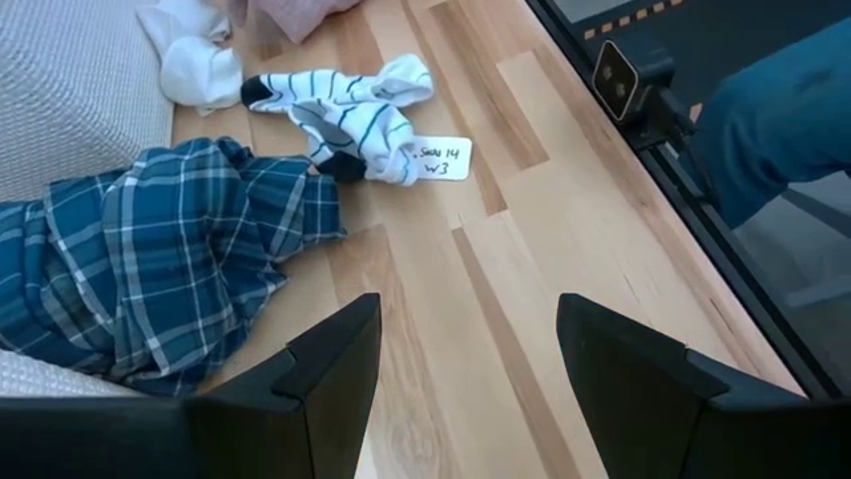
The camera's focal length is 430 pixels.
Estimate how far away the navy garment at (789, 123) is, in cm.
68.0
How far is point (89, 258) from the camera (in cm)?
22.0
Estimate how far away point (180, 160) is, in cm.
24.3
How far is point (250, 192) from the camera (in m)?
0.264
